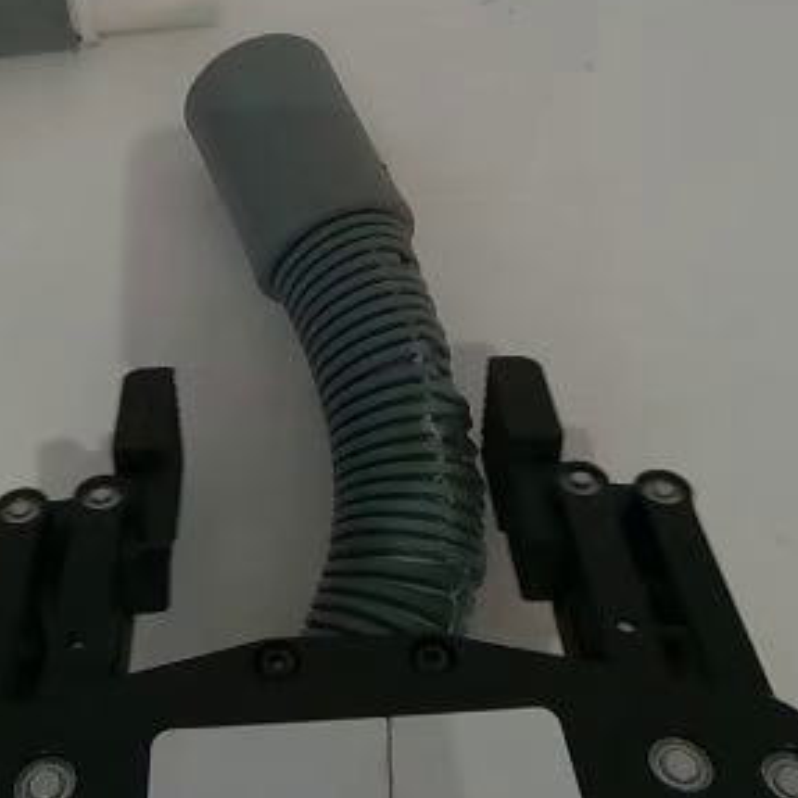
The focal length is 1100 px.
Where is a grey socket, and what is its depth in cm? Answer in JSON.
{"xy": [279, 129], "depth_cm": 16.7}
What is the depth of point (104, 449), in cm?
17.5
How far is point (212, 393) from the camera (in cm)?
17.8
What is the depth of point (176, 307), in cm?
18.4
